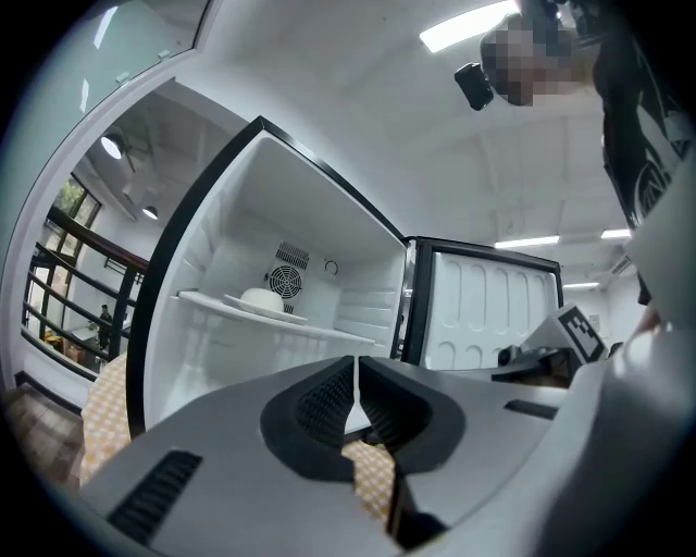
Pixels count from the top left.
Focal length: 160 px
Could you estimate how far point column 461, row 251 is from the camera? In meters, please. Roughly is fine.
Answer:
It's 0.33 m away.
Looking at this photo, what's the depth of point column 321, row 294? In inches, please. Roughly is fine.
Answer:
Looks like 18 in.
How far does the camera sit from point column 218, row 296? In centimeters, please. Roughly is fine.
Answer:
Estimated at 28 cm.
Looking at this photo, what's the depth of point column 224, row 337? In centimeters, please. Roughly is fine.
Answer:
Close to 29 cm.
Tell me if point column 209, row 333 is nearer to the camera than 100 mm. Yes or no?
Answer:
no
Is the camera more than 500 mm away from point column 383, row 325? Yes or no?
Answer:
no
